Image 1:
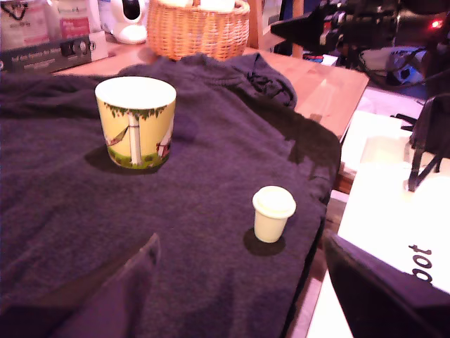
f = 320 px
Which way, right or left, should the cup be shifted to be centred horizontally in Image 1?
right
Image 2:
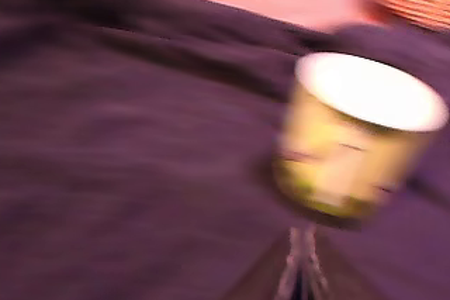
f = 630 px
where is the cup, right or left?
right
